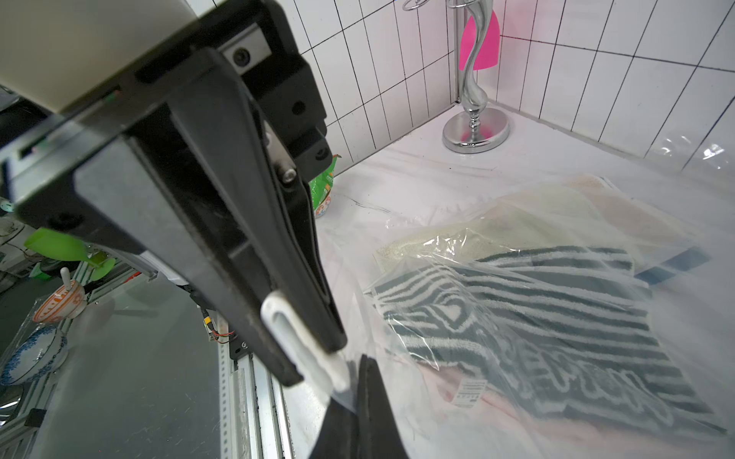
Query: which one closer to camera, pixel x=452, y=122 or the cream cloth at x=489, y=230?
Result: cream cloth at x=489, y=230
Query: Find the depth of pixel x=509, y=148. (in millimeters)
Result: 595
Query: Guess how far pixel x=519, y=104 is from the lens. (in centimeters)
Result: 65.6
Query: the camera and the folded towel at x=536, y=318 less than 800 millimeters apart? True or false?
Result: True
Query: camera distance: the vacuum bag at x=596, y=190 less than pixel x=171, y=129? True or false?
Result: False
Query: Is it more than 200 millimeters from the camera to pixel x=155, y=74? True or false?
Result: False
